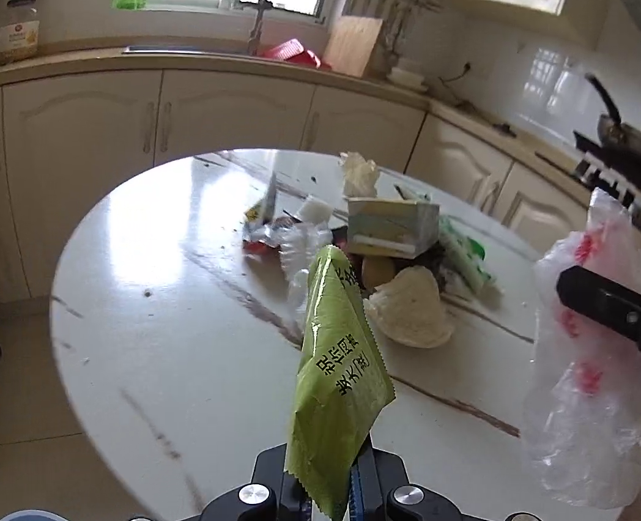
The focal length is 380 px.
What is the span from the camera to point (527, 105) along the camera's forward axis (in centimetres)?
145.5

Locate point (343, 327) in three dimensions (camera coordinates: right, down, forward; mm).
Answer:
(6, 18, 105)

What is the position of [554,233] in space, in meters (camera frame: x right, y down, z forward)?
(0.598, -0.089, 0.884)

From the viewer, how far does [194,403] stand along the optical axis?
7.00 inches

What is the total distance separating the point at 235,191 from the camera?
39.1cm

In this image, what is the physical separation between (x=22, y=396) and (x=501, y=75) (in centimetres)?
215.4

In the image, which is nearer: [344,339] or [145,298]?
[344,339]

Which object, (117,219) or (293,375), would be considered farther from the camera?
(117,219)

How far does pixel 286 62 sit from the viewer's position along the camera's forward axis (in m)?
1.059

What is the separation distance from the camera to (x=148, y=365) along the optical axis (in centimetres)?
19.1

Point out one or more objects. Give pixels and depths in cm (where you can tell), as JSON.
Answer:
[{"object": "green snack wrapper", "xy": [339, 362], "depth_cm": 9.7}, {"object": "carton", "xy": [389, 224]}, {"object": "round table", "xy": [178, 337], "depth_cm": 21.3}]

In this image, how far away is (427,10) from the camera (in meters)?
1.526

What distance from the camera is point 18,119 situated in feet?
2.140

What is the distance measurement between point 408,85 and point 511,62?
1.728ft

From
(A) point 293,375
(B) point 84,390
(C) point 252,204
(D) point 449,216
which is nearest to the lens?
(B) point 84,390

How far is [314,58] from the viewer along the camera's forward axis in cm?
115.1

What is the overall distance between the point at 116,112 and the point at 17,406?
753mm

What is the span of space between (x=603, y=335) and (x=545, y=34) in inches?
69.39
